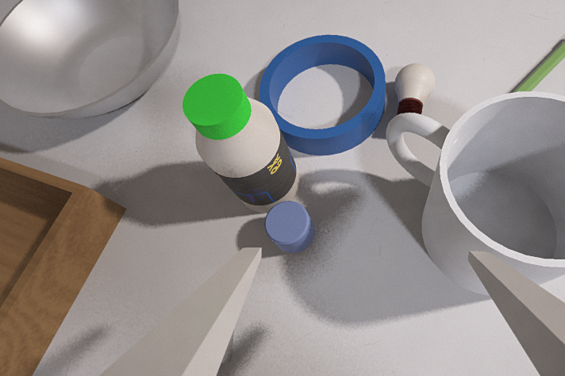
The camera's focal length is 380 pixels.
Prompt: How far forward is the pencil, measured from the fingertips along where the gripper points? Report lengths in cm. Number only.
Response: 16.0

Prompt: How much higher or lower than the tool line is the roll of tape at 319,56, as seen by the wrist camera? Report lengths in cm. Number only. Count up as positive.
Response: 8.3

Prompt: In the left-right direction, how far is the mug from the fingers? Report lengths in cm. Number only. Positive means left.
Response: -11.0

Prompt: What left-right and up-down translation of the end effector aligns it with the bulb, leaving depth alone? Report lengths in cm. Number only. Use signs: + is left and up.
Response: [-4.1, 5.9]

Prompt: Does the TCP fall short of the bottle after 10 cm along its heading? Return a boolean.
Response: false

Prompt: Quick one: gripper-relative move to the point at 551,79, all three components? Report lengths in cm. Number only. Use signs: + is left and up and forward.
Response: [-14.4, 6.4, 16.1]

Prompt: gripper axis vs the bottle: inside 4 cm? Return a boolean.
Response: false

Prompt: Could you work out how far sideways the hand needs to shift to line up with the roll of tape? Report lengths in cm. Number only. Use signs: + is left.
Response: 2.5

